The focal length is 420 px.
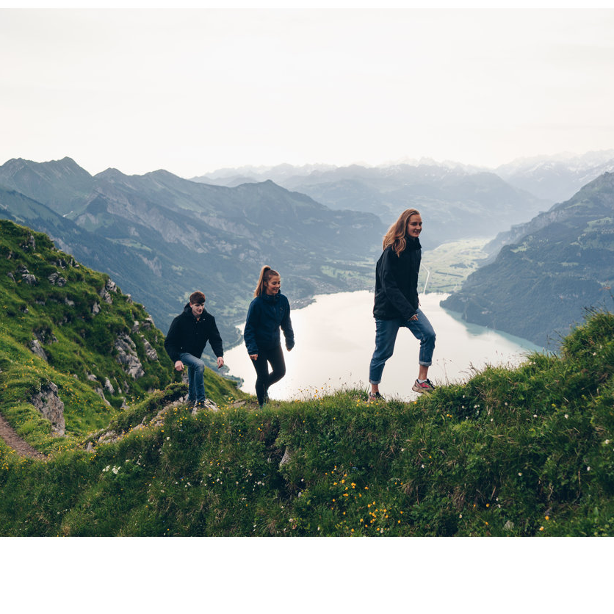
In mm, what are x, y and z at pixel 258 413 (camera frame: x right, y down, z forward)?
(-1142, 2561, 10454)

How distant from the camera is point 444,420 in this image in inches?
329

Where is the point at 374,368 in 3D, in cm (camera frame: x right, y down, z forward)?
(161, 142, 974)

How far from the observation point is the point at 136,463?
11.3 metres

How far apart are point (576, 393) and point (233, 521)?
7152mm

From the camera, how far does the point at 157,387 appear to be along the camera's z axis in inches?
1791

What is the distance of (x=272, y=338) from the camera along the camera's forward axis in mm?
10806

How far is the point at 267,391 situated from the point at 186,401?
3.10m

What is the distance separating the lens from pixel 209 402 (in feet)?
43.3

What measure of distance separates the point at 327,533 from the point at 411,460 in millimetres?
2027

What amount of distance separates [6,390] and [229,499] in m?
16.9

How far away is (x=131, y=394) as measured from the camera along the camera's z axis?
41001 mm

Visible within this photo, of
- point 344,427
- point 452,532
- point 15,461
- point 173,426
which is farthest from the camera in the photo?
point 15,461

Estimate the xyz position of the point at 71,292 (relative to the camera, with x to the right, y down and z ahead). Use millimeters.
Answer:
(-27123, -1833, 50830)

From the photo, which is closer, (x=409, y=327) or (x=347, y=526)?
(x=347, y=526)

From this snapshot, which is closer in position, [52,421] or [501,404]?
[501,404]

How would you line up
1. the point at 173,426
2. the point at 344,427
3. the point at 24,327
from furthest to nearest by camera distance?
1. the point at 24,327
2. the point at 173,426
3. the point at 344,427

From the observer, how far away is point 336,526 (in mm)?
7856

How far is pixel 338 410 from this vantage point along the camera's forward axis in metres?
9.49

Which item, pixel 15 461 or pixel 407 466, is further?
pixel 15 461

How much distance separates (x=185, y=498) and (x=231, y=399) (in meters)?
4.68

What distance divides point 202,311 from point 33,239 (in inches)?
2244

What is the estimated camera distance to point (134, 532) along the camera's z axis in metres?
9.56
